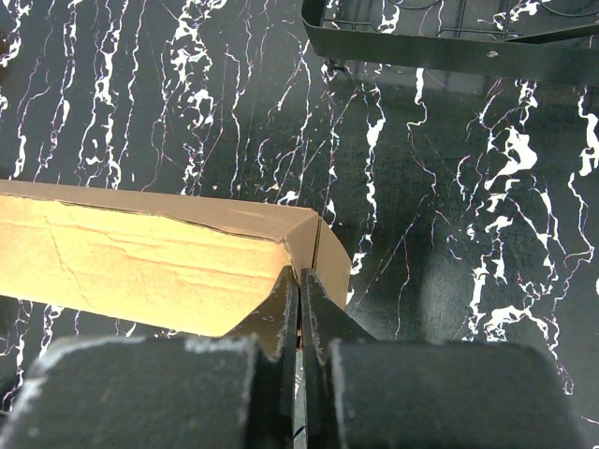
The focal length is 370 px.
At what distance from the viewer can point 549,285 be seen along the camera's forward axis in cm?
29.9

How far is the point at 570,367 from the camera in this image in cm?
29.0

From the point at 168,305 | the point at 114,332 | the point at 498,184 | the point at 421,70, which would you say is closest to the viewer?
the point at 168,305

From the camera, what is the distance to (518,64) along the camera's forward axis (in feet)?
0.910

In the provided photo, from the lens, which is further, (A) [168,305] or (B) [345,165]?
(B) [345,165]

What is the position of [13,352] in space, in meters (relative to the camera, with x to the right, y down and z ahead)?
(-0.341, 0.145, 0.426)

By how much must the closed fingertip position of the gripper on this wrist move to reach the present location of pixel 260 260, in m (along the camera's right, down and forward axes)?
(-0.017, -0.006, 0.010)

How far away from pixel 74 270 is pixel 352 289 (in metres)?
0.224

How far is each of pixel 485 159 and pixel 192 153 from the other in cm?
28.7

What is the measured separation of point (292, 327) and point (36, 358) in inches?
18.44

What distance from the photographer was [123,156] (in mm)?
412

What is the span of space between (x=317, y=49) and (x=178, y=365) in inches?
13.56

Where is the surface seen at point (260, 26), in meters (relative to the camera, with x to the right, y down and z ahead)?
(-0.045, -0.213, 0.384)

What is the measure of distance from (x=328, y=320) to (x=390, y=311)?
9.96 inches

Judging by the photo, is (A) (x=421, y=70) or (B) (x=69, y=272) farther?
(A) (x=421, y=70)

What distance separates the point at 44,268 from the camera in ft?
0.637

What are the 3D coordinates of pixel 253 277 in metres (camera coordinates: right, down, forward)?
(-0.022, 0.021, 0.162)

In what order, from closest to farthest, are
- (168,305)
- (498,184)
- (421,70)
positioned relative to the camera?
1. (168,305)
2. (498,184)
3. (421,70)

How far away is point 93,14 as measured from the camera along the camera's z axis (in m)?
0.441

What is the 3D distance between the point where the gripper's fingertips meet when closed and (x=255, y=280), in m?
0.023

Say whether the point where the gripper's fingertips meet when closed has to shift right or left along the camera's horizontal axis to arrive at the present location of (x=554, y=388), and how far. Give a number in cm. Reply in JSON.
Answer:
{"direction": "right", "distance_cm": 2.4}

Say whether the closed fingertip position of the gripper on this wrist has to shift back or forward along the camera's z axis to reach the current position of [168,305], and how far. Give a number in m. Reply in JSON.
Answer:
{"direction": "forward", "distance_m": 0.025}

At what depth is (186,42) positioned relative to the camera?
0.405 m

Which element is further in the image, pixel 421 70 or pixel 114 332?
pixel 114 332

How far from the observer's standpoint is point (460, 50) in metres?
0.279

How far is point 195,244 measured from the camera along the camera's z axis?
0.555 feet

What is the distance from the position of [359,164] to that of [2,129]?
455 millimetres
